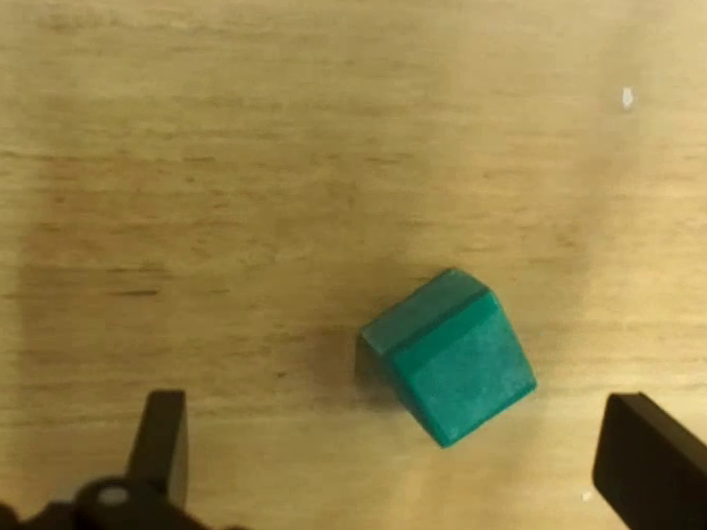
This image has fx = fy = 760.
will need to grip the green block, how wide is it
A) 2.0 centimeters B) 3.5 centimeters
B) 3.5 centimeters
So how far away from us is the green block in this picture?
A) 35.6 centimeters B) 20.1 centimeters
B) 20.1 centimeters
